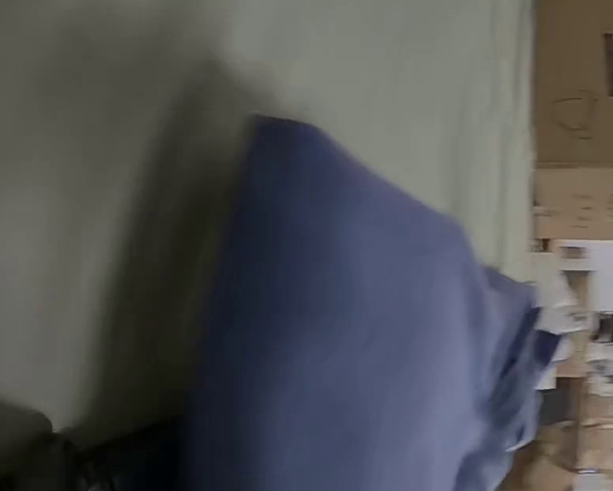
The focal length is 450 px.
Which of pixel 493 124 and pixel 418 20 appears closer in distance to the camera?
pixel 418 20

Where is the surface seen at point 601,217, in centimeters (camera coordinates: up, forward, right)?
(7.3, 104.2, 80.0)

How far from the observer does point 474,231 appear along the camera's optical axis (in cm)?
32.1

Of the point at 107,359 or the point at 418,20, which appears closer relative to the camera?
the point at 107,359

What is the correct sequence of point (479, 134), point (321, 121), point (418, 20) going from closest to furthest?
point (321, 121), point (418, 20), point (479, 134)

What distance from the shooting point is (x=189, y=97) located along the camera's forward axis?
0.287 ft

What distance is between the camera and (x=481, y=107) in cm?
33.3

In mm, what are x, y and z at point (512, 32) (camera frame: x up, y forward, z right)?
(293, 515, 260)

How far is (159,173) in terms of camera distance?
0.084 m

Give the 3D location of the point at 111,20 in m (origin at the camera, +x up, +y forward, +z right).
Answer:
(0.035, 0.069, -0.036)

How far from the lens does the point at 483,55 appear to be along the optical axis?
335 millimetres

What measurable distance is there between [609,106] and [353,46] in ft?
3.294

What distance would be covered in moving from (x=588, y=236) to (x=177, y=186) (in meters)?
1.449

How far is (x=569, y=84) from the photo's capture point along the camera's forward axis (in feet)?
2.968

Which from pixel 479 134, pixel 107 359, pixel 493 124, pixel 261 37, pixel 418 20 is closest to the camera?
pixel 107 359

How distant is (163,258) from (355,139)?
8.6 cm

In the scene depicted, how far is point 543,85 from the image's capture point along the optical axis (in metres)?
0.939

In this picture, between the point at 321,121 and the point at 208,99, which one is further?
the point at 321,121

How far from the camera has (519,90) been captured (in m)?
0.610

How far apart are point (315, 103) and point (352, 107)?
0.080ft

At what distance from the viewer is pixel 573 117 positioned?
87.8 centimetres

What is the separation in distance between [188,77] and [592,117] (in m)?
1.054

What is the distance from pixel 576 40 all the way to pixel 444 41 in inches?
39.52
